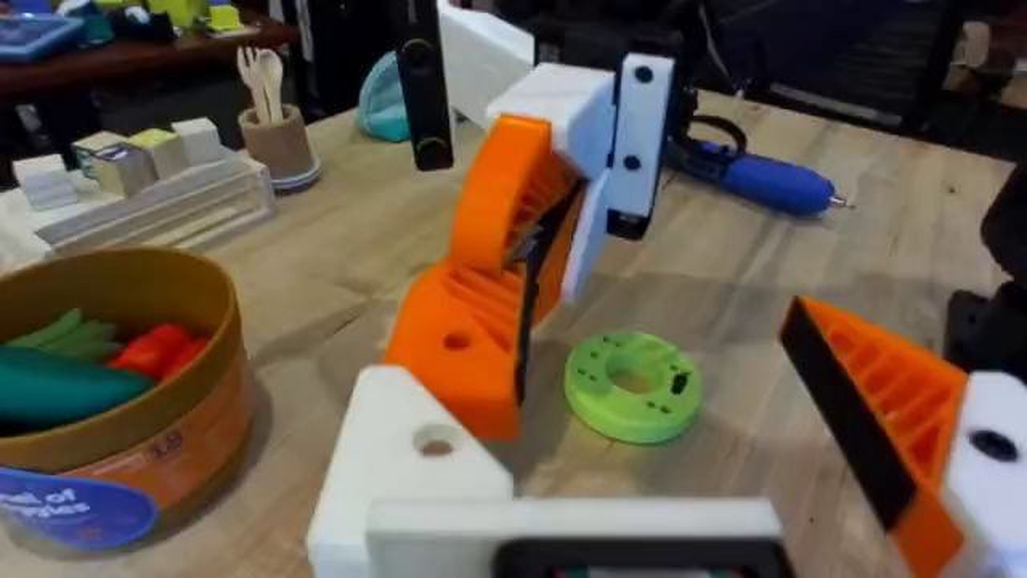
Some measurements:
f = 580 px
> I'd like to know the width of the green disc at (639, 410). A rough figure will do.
roughly 9 cm
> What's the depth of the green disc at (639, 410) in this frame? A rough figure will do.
Roughly 36 cm.
